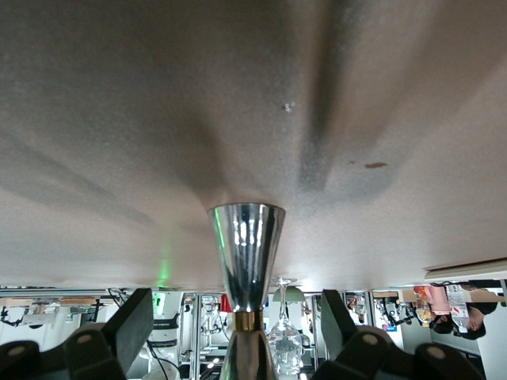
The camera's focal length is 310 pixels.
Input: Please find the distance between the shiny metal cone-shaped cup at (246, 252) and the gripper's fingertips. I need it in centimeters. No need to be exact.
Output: Approximately 4 cm
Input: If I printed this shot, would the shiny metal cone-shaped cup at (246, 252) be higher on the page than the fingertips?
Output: Yes
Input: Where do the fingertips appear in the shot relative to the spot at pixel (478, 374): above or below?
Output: Above
